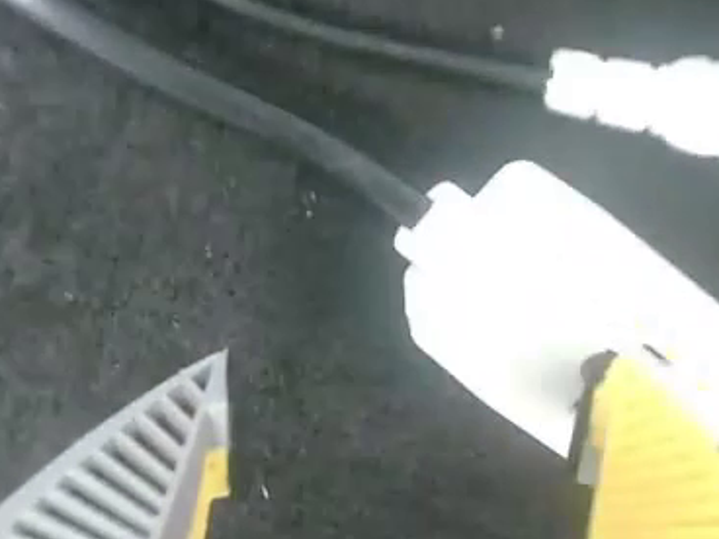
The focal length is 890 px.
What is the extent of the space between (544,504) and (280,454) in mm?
48

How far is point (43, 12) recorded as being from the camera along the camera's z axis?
116 millimetres

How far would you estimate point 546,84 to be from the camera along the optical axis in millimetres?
127

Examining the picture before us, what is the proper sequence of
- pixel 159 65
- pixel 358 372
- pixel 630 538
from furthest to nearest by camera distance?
pixel 358 372 > pixel 159 65 > pixel 630 538

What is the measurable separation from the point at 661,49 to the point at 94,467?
0.094 metres

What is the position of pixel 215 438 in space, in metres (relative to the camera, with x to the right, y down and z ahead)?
(-0.018, 0.022, 0.114)

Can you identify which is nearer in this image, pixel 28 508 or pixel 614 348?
pixel 28 508

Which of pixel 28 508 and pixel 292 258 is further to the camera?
pixel 292 258

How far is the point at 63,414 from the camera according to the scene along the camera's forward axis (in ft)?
0.467

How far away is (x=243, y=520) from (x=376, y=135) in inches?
2.83

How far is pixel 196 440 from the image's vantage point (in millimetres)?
107

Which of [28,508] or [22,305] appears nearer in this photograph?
[28,508]

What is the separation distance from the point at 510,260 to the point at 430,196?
1.5 cm

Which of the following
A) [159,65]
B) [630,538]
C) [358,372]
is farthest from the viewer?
[358,372]

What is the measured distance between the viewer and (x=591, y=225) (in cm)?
12.9

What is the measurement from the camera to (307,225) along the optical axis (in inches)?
5.23

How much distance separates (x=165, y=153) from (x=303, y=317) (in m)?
0.033

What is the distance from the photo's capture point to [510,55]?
4.92 inches

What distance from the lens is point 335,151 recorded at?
0.420ft

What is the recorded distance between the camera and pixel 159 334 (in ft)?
0.453

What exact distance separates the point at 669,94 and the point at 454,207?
1.38 inches

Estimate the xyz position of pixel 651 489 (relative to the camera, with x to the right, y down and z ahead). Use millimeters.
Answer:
(32, 24, 98)

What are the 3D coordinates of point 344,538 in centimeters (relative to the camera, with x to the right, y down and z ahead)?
(-0.3, 4.7, 15.8)
